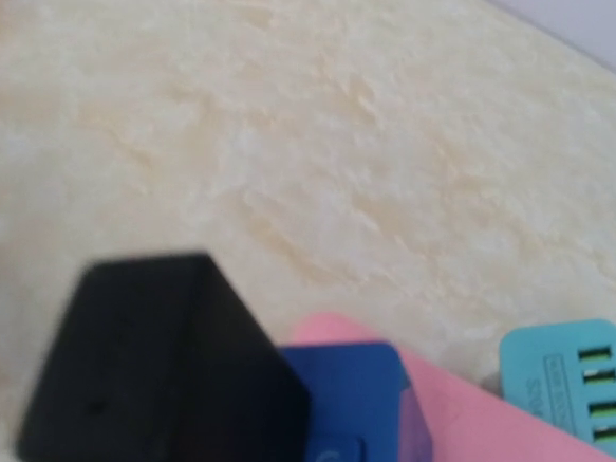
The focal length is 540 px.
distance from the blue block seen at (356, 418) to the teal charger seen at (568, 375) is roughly 12 centimeters
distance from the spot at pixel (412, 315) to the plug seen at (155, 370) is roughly 19 centimeters
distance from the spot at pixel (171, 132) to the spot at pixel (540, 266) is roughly 21 centimeters
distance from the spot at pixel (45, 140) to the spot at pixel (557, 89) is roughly 35 centimeters
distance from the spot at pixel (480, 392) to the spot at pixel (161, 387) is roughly 13 centimeters
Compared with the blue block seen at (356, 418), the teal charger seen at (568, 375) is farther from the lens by 8 centimeters.
